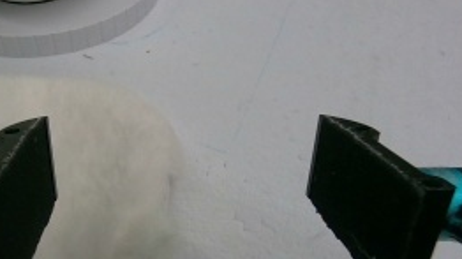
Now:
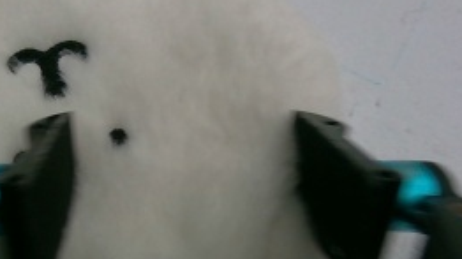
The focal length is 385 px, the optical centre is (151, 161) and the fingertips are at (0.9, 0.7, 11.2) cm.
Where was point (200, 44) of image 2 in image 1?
[81, 135]
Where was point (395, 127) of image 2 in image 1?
[237, 179]
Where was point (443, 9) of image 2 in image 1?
[264, 99]
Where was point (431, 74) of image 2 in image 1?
[259, 142]
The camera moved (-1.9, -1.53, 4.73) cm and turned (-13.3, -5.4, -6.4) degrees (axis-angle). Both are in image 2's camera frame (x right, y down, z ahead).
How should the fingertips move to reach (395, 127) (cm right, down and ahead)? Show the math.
Same point in image 1: (237, 179)
Lens distortion: small
Without the rotation = (237, 179) rotated by (13.3, 5.4, 6.4) degrees = (280, 100)
Disparity in x = 280 - 395 = -115 px
Pixels from centre = 280 - 151 = 129 px
Depth = (focal length × move right - pixels from centre × move ahead) / disparity = (385 × (-1.9) - 129 × 4.73) / (-115) = (-731.5 - 610.17) / (-115) = -1341.67 / (-115) = 11.7 cm
Right of the camera = (x - centre x) × depth / focal length = (395 - 151) × 11.7 / 385 = 7.4 cm
Down from the camera = (y - centre y) × depth / focal length = (127 - 161) × 11.7 / 385 = -1.0 cm
Offset = (right, down, depth) - fingertips = (7.4, -1.0, 11.7) - (0.9, 0.7, 11.2) = (6.5, -1.7, 0.5) cm
Between the fingers? no
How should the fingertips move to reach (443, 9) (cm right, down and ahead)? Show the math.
Same point in image 1: (264, 99)
Lens distortion: small
Without the rotation = (264, 99) rotated by (13.3, 5.4, 6.4) degrees = (326, 15)
Disparity in x = 326 - 443 = -117 px
Pixels from centre = 326 - 151 = 175 px
Depth = (focal length × move right - pixels from centre × move ahead) / disparity = (385 × (-1.9) - 175 × 4.73) / (-117) = (-731.5 - 827.75) / (-117) = -1559.25 / (-117) = 13.3 cm
Right of the camera = (x - centre x) × depth / focal length = (443 - 151) × 13.3 / 385 = 10.1 cm
Down from the camera = (y - centre y) × depth / focal length = (9 - 161) × 13.3 / 385 = -5.3 cm
Offset = (right, down, depth) - fingertips = (10.1, -5.3, 13.3) - (0.9, 0.7, 11.2) = (9.2, -6.0, 2.1) cm
Between the fingers? no
